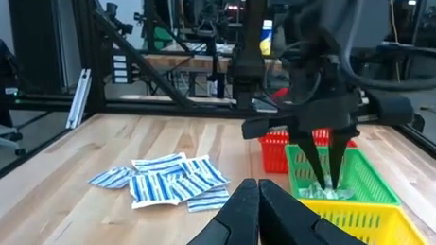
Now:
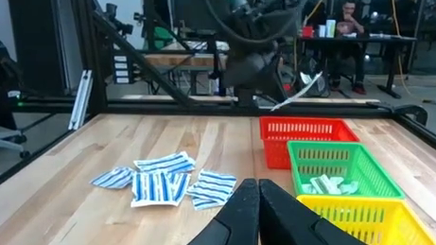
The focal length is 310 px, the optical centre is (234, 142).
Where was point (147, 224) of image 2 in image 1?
[144, 225]
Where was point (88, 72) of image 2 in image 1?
[87, 71]
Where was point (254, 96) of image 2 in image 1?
[253, 99]
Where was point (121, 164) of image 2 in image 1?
[119, 164]
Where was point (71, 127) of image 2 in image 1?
[68, 125]
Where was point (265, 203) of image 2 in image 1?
on the gripper
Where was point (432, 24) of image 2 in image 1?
[430, 32]
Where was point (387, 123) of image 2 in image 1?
[384, 129]
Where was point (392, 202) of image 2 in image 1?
[388, 208]
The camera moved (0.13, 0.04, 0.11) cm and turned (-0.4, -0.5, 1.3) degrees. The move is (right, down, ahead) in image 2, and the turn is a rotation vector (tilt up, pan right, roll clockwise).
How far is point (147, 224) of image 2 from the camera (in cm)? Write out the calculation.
Match in image 1: (144, 225)
Lens distortion: small
Corrected for the turn = (144, 225) rotated by (0.4, 0.5, -1.3) degrees = (149, 224)
Shift in x = 149 − 147 = 2 px, too small to triangulate
Depth by eye ≈ 36.8 cm
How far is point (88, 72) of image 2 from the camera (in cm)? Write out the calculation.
Match in image 1: (87, 71)
Lens distortion: small
Corrected for the turn = (87, 71) rotated by (0.4, 0.5, -1.3) degrees = (88, 72)
Shift in x = 88 − 88 = 0 px, too small to triangulate
Depth by eye ≈ 71.2 cm
